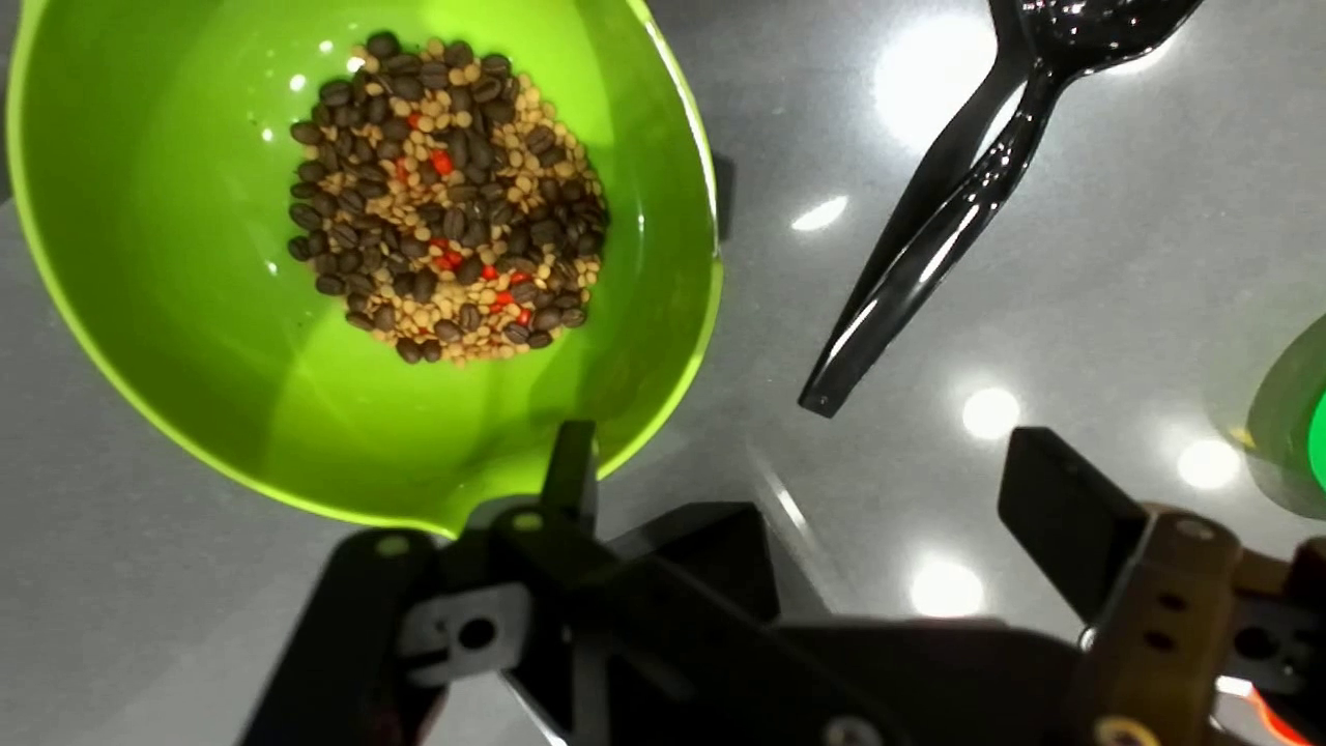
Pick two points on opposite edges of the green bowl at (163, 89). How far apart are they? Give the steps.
Physical span ≈ 18.6 cm
Edges: (38, 267), (720, 267)
Apparent span = 720 - 38 = 682 px
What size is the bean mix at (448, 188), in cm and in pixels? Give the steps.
Physical span ≈ 11.4 cm
Edges: (445, 358), (451, 42)
Apparent span = √((451 - 445)² + (358 - 42)²) = 316 px
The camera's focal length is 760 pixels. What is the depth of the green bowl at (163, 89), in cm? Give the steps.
Distance from the camera = focal length × physical span / apparent span = 760 × 18.6 / 682 = 20.7 cm
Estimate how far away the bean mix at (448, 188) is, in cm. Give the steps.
Distance from the camera = focal length × physical span / apparent span = 760 × 11.4 / 316 = 27.4 cm
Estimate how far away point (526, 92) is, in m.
0.26
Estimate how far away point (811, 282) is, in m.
0.30
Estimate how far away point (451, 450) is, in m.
0.29
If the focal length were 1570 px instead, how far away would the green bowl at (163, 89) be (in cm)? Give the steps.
Distance from the camera = focal length × physical span / apparent span = 1570 × 18.6 / 682 = 42.8 cm
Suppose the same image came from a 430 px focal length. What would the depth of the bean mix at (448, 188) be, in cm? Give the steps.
Distance from the camera = focal length × physical span / apparent span = 430 × 11.4 / 316 = 15.5 cm
